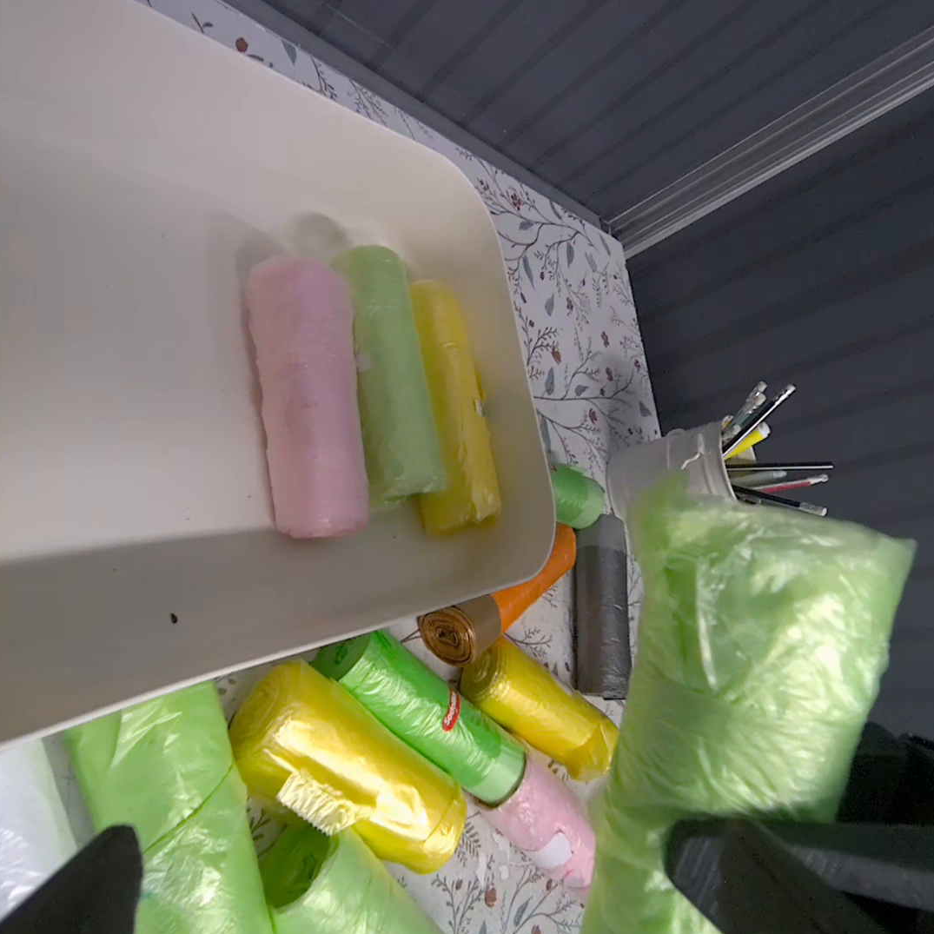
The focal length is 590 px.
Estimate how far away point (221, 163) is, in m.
0.32
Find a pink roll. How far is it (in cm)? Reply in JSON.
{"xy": [301, 313], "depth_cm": 29.8}
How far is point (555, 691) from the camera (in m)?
0.40
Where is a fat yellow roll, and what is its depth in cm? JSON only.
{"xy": [452, 508], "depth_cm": 37.0}
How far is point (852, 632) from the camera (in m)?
0.13
